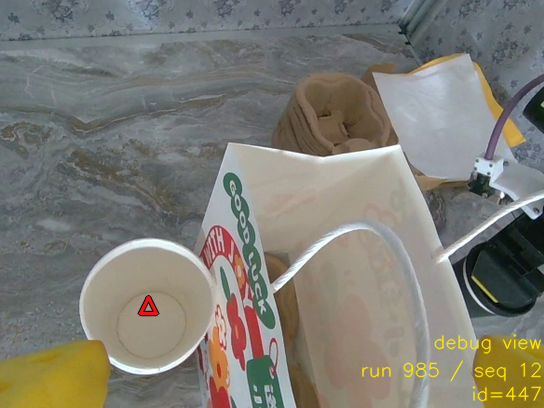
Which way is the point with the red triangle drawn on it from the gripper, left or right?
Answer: left
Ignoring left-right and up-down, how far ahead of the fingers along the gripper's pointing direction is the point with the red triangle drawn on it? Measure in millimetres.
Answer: 205
